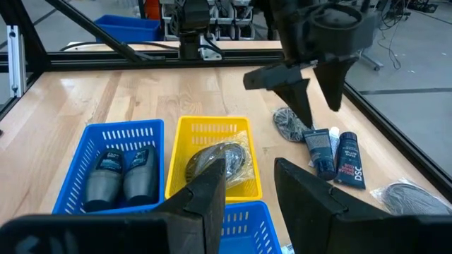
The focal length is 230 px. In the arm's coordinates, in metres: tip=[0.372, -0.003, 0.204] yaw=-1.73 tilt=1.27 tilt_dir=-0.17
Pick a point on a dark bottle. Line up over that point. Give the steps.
Dark bottle: at (102, 187)
Where the gripper would land: below the picture
Gap right in the picture ~ -0.158 m
Gap up in the picture ~ 0.099 m
Picture right, in the arm's axes = (cos(yaw), sin(yaw)) = (cos(-1.73), sin(-1.73)) = (-0.159, -0.987)
Picture up, in the arm's axes = (-sin(yaw), cos(yaw)) = (0.987, -0.159)
Move = gap right * picture right + gap up * picture up = -0.158 * (-0.159, -0.987) + 0.099 * (0.987, -0.159) = (0.123, 0.140) m
Goal = tip + move = (0.372, -0.003) + (0.123, 0.140) = (0.495, 0.137) m
Distance to move = sqrt(0.123**2 + 0.140**2) = 0.186 m
Lined up before moving (within 0.02 m)? 0.186 >= 0.02, so no
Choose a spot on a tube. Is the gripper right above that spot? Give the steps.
Tube: at (316, 137)
Where the gripper would land: below the picture
Gap right in the picture ~ 0.151 m
Gap up in the picture ~ 0.232 m
Picture right, in the arm's axes = (cos(yaw), sin(yaw)) = (cos(-1.73), sin(-1.73)) = (-0.159, -0.987)
Picture up, in the arm's axes = (-sin(yaw), cos(yaw)) = (0.987, -0.159)
Move = gap right * picture right + gap up * picture up = 0.151 * (-0.159, -0.987) + 0.232 * (0.987, -0.159) = (0.205, -0.186) m
Goal = tip + move = (0.372, -0.003) + (0.205, -0.186) = (0.577, -0.189) m
Distance to move = sqrt(0.205**2 + (-0.186)**2) = 0.277 m
Lined up (within 0.02 m)? 0.277 >= 0.02, so no
